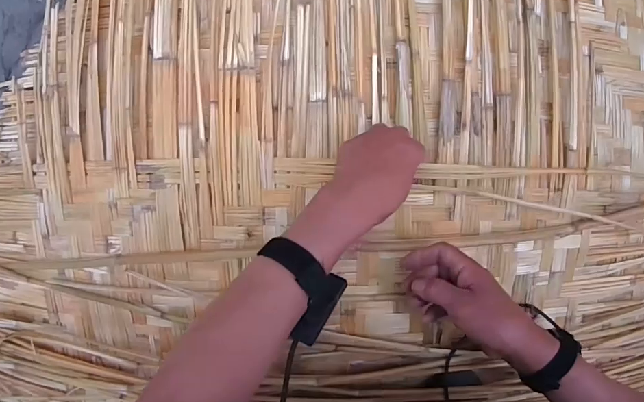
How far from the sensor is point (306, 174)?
0.477 meters

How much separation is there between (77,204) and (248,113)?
0.849 feet

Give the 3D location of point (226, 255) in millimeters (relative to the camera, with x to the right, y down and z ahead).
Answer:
(-115, 66, 496)

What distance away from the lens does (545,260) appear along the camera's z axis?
50.4cm

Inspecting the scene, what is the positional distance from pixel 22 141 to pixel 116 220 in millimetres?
176

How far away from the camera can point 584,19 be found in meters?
0.454

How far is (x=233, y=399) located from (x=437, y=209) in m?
0.325

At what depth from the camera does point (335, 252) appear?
33.0cm

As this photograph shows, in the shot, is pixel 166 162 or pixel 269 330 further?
pixel 166 162

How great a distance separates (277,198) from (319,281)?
16.4cm

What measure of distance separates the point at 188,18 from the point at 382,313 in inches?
16.87

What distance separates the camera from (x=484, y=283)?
36.4 centimetres

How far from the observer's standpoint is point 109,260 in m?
0.486

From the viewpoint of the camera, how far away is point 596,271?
506mm

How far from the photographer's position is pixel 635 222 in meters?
0.499

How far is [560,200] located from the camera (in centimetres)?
48.3

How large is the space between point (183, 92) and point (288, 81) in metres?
0.122

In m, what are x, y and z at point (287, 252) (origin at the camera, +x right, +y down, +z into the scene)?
(-0.028, 0.043, 0.344)

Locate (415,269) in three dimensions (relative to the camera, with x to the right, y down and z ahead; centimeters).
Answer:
(9.7, 7.3, 43.1)
